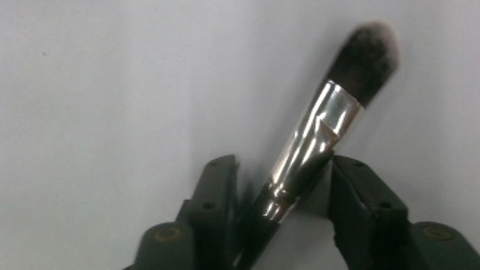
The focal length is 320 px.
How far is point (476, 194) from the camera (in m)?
0.109
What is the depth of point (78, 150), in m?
0.106
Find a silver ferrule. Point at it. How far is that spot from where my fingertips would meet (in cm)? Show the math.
Where the fingertips would meet: at (281, 182), depth ≈ 11.4 cm
Silver ferrule: at (335, 107), depth ≈ 9.9 cm
Forward = object depth - fingertip depth = 9.9 - 11.4 = -1.5 cm
Right of the fingertips ≈ 1.5 cm
Down from the fingertips ≈ -2.4 cm
Straight-line distance = sqrt(forward^2 + right^2 + down^2) = sqrt((-1.5)^2 + 1.5^2 + (-2.4)^2) = 3.2 cm
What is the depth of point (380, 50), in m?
0.099
